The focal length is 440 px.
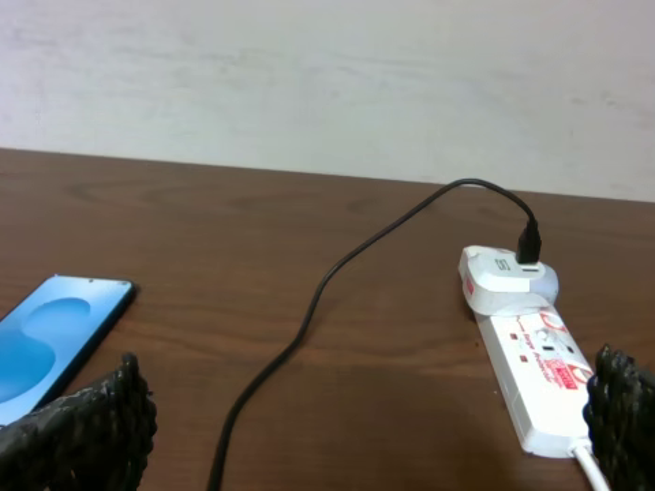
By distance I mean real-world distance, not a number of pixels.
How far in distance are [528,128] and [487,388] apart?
39.8 centimetres

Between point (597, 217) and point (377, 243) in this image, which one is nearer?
point (377, 243)

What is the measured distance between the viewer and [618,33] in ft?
1.644

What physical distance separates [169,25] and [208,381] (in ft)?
1.425

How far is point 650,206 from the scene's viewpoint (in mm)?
571

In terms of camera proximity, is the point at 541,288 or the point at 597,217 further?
the point at 597,217

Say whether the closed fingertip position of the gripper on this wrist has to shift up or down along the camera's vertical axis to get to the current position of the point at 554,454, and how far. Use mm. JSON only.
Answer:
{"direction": "down", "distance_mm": 93}

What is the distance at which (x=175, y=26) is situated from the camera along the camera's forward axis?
1.763 feet

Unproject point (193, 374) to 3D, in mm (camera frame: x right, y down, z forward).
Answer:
(-93, 90, 317)

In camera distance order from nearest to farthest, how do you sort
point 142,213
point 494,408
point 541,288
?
point 494,408
point 541,288
point 142,213

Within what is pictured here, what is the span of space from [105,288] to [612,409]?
385 mm

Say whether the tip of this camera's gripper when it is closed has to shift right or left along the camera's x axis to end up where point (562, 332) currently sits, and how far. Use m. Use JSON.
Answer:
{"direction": "right", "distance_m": 0.168}

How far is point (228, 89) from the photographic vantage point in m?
0.572

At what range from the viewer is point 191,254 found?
1.473 feet

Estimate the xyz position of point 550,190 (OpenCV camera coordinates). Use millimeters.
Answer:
(321, -79, 611)

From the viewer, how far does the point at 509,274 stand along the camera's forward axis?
1.075 ft

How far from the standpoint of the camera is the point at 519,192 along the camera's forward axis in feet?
1.958

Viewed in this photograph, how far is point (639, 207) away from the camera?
0.566m

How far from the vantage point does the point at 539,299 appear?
1.078ft

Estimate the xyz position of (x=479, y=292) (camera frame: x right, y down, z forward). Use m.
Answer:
(0.118, 0.036, 0.335)

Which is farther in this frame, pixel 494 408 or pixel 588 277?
pixel 588 277

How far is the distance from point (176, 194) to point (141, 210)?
5.4 centimetres

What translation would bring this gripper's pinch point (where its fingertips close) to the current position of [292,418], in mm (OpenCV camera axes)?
(-29, 76, 192)

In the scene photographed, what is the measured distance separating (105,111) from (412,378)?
52.5 cm

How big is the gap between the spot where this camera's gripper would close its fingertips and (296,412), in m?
0.210

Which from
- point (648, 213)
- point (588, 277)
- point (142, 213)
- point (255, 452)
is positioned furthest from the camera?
point (648, 213)

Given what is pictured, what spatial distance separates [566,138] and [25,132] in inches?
28.71
